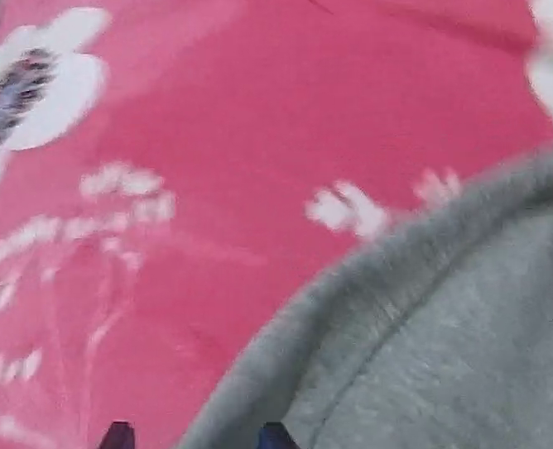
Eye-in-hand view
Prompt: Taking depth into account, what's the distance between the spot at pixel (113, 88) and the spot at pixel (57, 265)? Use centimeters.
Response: 14.7 centimetres

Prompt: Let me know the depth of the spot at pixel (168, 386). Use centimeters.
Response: 23.3 centimetres

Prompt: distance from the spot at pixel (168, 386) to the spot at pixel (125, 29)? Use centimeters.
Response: 31.8 centimetres

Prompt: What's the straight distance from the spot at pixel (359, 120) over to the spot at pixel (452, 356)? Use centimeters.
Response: 14.8 centimetres

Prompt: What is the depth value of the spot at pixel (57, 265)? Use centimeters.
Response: 30.5 centimetres

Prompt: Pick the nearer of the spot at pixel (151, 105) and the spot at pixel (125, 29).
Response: the spot at pixel (151, 105)

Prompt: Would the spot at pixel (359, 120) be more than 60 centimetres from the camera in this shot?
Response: no

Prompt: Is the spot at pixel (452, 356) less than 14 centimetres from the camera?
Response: no

